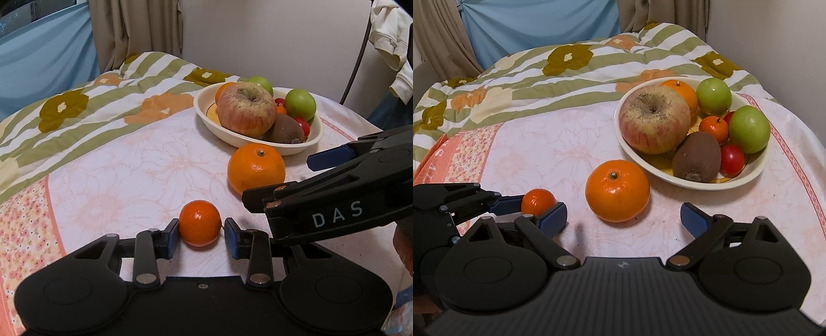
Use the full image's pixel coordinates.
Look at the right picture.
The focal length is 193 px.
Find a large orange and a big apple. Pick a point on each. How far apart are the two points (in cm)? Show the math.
Large orange: pixel (617, 190), depth ~ 15.7 cm
Big apple: pixel (654, 123), depth ~ 16.5 cm
Offset in the image plane ~ 6.5 cm
Depth offset = 16.5 - 15.7 = 0.8 cm
Total distance = sqrt(offset in the image plane**2 + depth offset**2) = sqrt(6.5**2 + 0.8**2) = 6.5 cm
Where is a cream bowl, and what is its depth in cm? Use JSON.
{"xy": [746, 178], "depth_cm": 15.7}
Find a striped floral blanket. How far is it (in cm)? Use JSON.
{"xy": [573, 70], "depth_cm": 73.8}
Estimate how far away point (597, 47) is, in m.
0.776
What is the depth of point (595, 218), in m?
0.184
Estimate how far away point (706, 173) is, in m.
0.164
